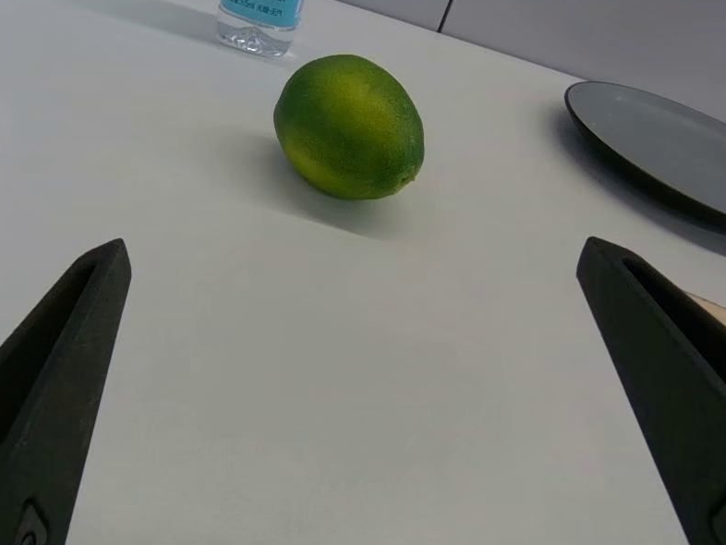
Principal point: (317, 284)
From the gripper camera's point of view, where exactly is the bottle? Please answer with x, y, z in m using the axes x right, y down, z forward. (-0.040, -0.185, 0.422)
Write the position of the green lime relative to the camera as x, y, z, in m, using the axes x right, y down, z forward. (0.014, -0.079, 0.281)
